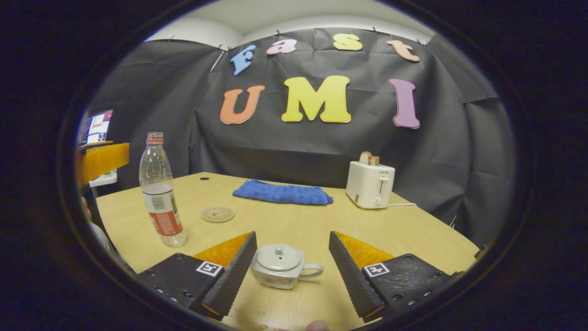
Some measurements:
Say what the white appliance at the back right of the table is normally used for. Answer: Toasting bread
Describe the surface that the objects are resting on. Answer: The objects are on a light wood-coloured table.
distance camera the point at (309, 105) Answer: The point at (309, 105) sits about 0.681 m away.
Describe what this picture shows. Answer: A fisheye view shows a two-jawed gripper near a small white teapot on a table, with a plastic bottle, a coaster, a blue towel and a toaster in front of a black backdrop with colourful letters.
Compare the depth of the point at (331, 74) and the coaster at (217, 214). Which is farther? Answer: The point at (331, 74), it's more distant.
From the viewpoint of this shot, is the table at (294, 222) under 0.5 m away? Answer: Yes
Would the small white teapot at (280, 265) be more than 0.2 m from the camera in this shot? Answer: No
